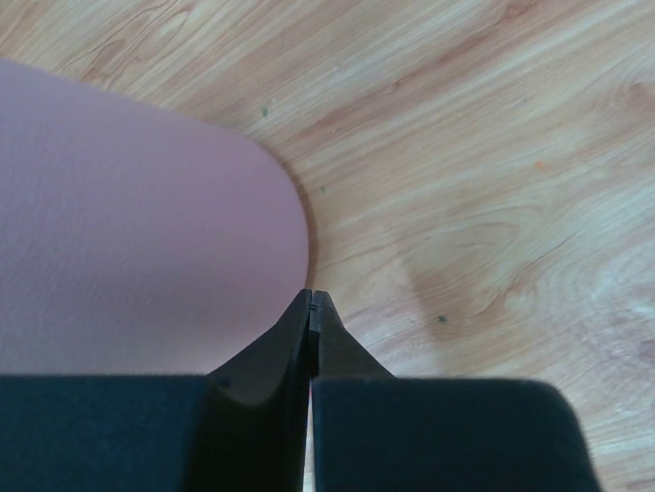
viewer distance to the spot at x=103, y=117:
143 millimeters.
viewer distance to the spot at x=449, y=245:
187 millimeters.
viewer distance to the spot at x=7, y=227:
108 millimeters.
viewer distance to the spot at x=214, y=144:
185 millimeters.
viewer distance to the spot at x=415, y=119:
194 millimeters.
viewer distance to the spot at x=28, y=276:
111 millimeters.
